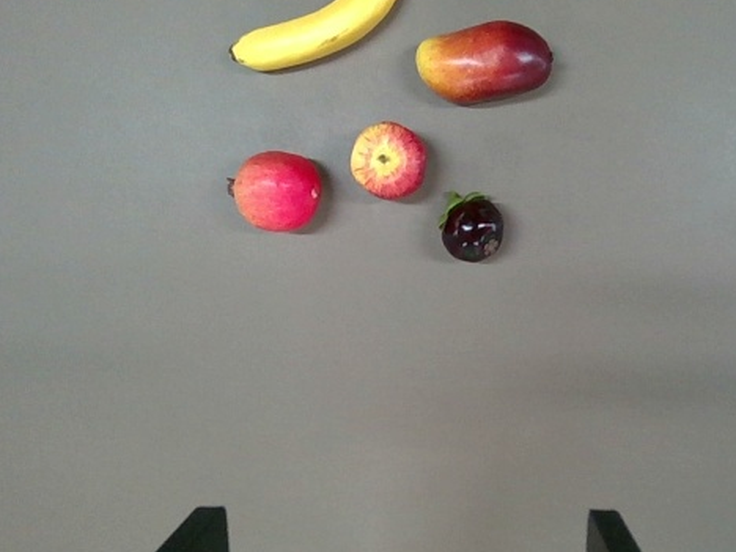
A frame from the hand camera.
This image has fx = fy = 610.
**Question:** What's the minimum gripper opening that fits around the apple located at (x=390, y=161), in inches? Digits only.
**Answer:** 2.6

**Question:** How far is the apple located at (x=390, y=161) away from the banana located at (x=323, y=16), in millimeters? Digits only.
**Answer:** 148

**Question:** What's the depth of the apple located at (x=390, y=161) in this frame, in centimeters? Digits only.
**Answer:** 54.3

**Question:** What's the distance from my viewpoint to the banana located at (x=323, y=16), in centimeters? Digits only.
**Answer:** 55.0

